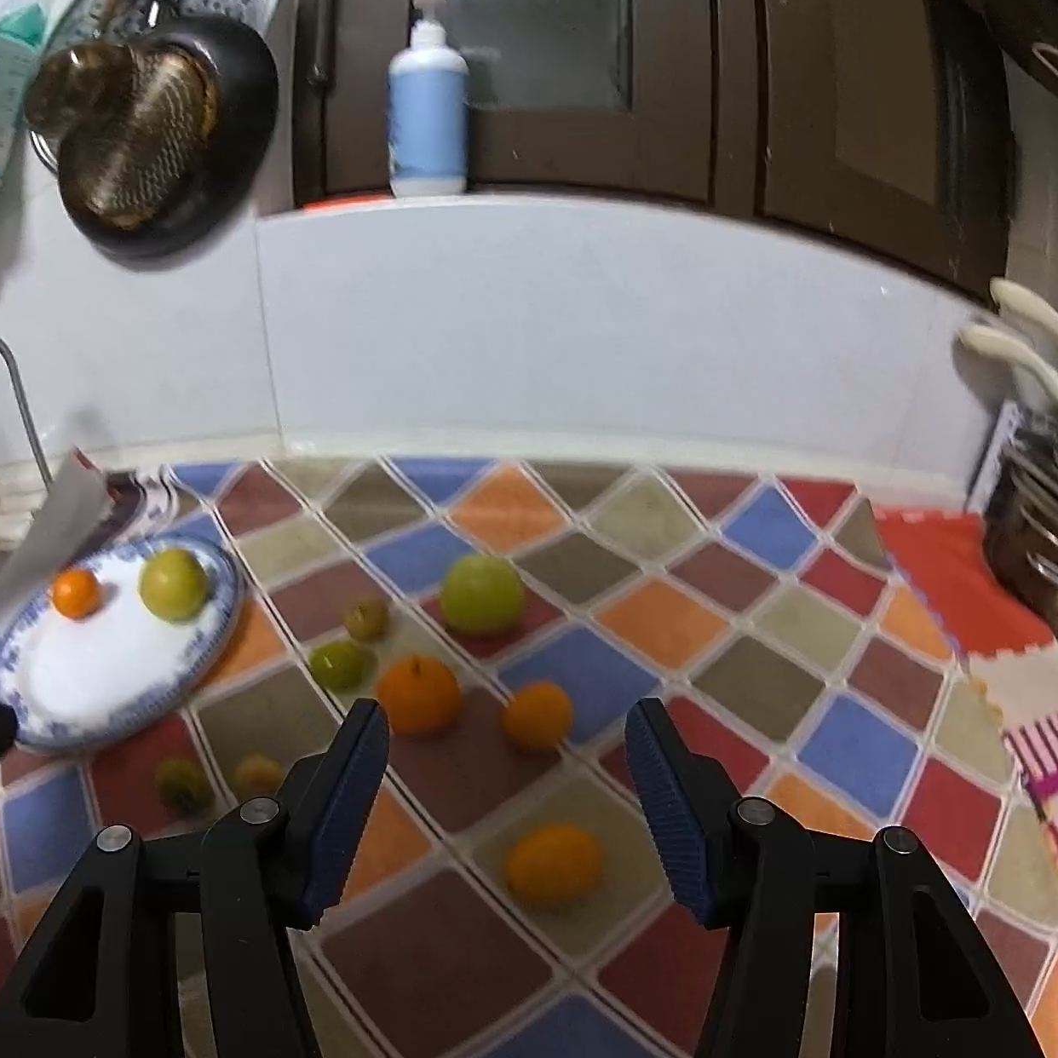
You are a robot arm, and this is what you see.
Of the big green fruit at x=482, y=594 and the orange-yellow fruit at x=539, y=717, the more compact one in real life is the orange-yellow fruit.
The plate at x=80, y=682 is the target; the vertical direction the yellow fruit at x=553, y=867 needs to travel in the image is up.
Centring the plate at x=80, y=682 horizontally in the photo means moving it to the right.
